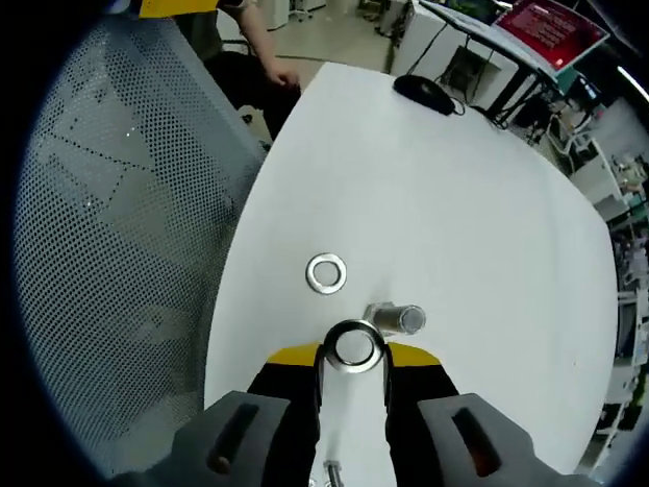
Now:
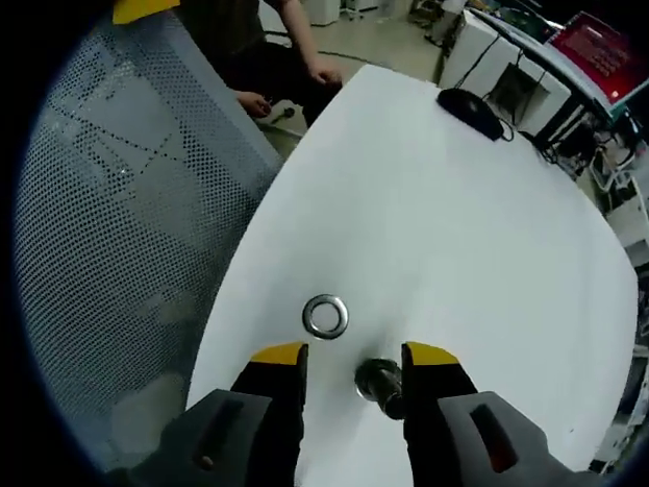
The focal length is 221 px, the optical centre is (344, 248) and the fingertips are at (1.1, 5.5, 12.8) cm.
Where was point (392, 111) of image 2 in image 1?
[355, 101]
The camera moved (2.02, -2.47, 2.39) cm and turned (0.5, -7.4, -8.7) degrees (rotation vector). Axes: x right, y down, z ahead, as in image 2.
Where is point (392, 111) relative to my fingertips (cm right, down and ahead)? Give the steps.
In image 1: (355, 101)
Lens distortion: too large to triangulate
Depth ≈ 24.6 cm
Right of the camera ≈ 6.2 cm
Down from the camera ≈ -18.1 cm
From the fingertips = (right, down, depth) − fingertips = (6.2, -18.1, 24.6) − (1.1, 5.5, 12.8) = (5.1, -23.6, 11.8) cm
Would the fingertips close on that exact spot? no
